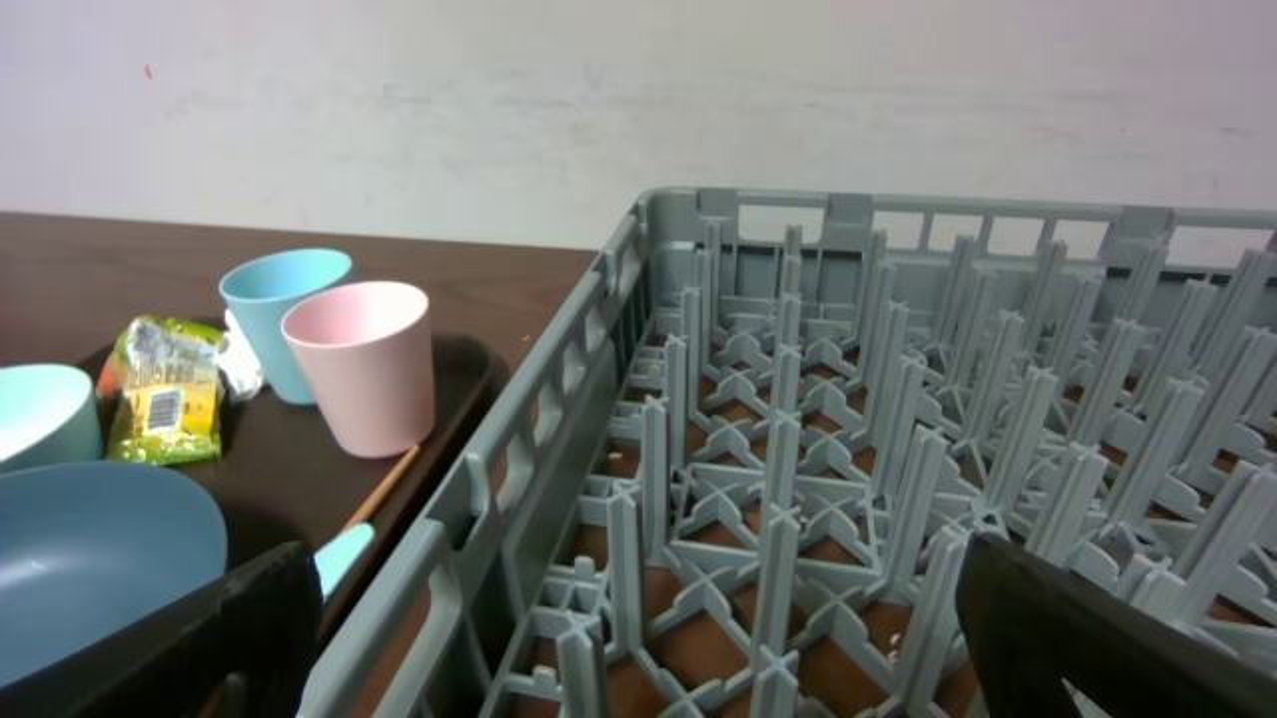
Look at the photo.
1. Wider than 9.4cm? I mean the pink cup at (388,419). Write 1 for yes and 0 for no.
0
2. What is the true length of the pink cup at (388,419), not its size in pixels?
Maybe 10.1cm.
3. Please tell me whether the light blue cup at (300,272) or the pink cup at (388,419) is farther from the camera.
Looks like the light blue cup.
